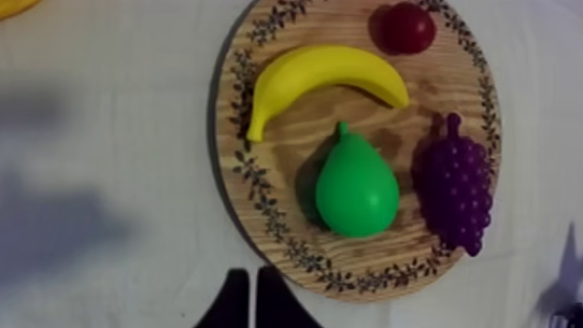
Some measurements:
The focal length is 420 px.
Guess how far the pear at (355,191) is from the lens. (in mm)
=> Depth: 317 mm.
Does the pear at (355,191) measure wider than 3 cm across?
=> yes
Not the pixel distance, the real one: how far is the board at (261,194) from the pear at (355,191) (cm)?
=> They're about 7.7 cm apart.
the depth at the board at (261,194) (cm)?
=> Somewhere near 34.5 cm.
